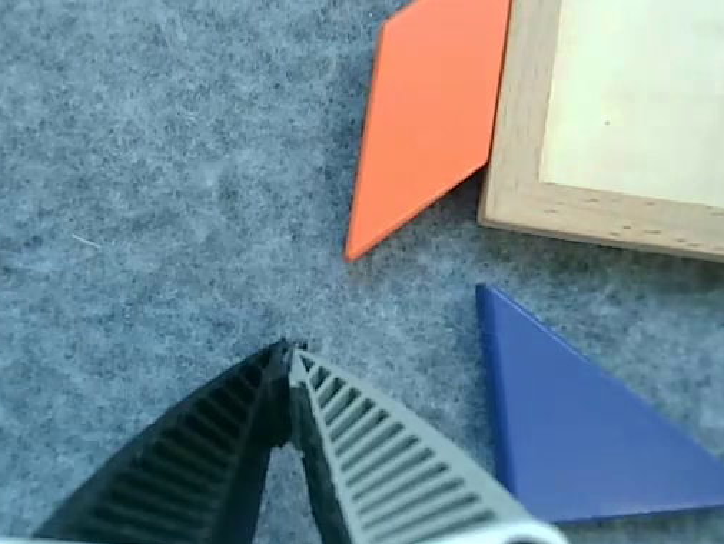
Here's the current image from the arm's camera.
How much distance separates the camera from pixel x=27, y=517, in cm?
~12.7 centimetres

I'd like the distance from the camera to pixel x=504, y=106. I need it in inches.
~5.0 inches

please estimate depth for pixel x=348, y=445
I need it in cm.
~9.5 centimetres

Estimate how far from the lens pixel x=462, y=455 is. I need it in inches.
~3.7 inches

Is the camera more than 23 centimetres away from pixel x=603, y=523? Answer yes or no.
No

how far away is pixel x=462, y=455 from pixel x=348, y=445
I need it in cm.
~1.6 centimetres

